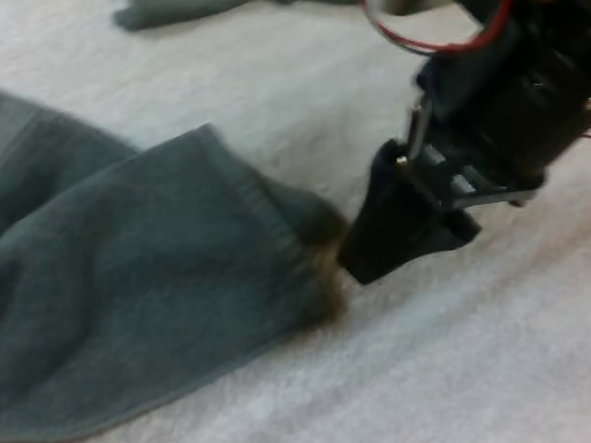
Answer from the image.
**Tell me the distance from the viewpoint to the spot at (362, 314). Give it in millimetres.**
Roughly 393 millimetres.

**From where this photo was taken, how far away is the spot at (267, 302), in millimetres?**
Roughly 393 millimetres.

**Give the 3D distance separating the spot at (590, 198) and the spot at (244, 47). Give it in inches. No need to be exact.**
Roughly 10 inches.

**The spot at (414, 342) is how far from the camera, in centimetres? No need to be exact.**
Roughly 39 centimetres.

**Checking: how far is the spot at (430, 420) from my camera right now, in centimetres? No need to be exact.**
Roughly 36 centimetres.

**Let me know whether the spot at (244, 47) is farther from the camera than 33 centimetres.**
Yep.

